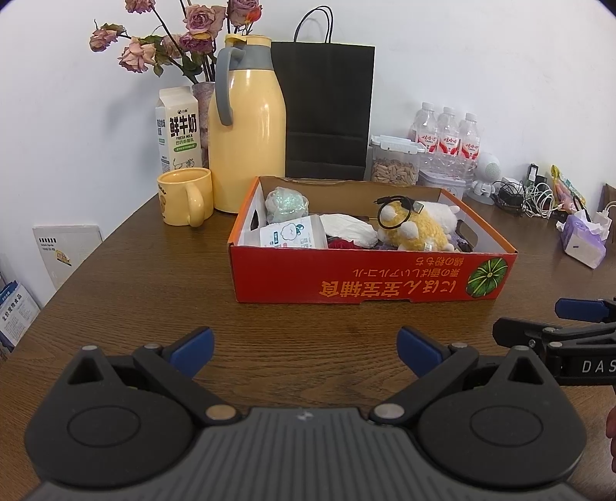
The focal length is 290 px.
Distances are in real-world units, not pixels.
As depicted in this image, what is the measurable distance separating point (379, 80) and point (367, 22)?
0.511 ft

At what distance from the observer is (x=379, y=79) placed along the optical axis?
1.901 feet

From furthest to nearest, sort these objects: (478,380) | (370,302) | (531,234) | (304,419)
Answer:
(531,234) → (370,302) → (478,380) → (304,419)

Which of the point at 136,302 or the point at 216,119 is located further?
the point at 216,119

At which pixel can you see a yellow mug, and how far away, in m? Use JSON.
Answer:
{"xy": [184, 196], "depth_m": 0.416}

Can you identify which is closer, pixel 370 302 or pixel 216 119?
pixel 370 302

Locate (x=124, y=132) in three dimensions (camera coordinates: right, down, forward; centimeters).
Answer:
(-51.2, -35.3, 63.3)

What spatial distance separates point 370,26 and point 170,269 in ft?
2.208

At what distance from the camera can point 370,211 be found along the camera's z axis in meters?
0.484

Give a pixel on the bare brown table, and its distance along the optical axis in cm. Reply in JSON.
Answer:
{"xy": [154, 285], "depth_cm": 31.3}

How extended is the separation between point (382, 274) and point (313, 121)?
403 mm

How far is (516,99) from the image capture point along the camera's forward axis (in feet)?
1.838

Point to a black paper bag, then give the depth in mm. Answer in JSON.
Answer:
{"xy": [325, 111], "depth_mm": 531}

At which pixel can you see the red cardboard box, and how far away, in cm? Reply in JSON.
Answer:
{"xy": [369, 277], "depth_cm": 27.9}

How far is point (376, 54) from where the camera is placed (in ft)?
1.794

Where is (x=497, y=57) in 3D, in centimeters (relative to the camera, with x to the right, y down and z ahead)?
(51.9, -54.3, 50.4)

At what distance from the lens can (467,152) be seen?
608 mm

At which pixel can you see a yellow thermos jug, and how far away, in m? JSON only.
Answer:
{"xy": [248, 123], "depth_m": 0.412}

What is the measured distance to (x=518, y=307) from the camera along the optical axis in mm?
301

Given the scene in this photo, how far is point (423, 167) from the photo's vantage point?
2.073ft

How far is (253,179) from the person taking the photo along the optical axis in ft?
1.411

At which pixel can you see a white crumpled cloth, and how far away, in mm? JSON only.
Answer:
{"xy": [350, 229], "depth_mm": 420}

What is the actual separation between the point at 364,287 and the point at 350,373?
9.2 cm
